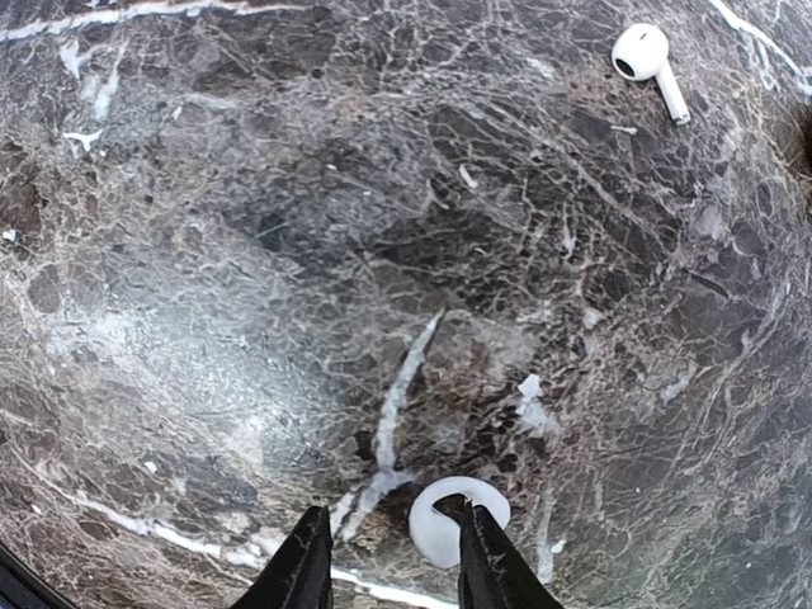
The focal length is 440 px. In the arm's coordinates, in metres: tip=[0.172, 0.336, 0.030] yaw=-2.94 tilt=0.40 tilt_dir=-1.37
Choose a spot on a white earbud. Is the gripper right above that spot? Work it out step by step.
White earbud: at (641, 47)
Where the gripper would land: (395, 491)
Gap right in the picture ~ 0.069 m
Gap up in the picture ~ 0.124 m
Picture right, in the arm's axes = (cos(yaw), sin(yaw)) = (cos(-2.94), sin(-2.94)) = (-0.980, -0.200)
Picture up, in the arm's axes = (-sin(yaw), cos(yaw)) = (0.200, -0.980)
Move = gap right * picture right + gap up * picture up = 0.069 * (-0.980, -0.200) + 0.124 * (0.200, -0.980) = (-0.043, -0.135) m
Target = tip + move = (0.172, 0.336) + (-0.043, -0.135) = (0.129, 0.201) m
Length of the move = sqrt((-0.043)**2 + (-0.135)**2) = 0.142 m
Lined up (within 0.02 m)? 0.142 >= 0.02, so no
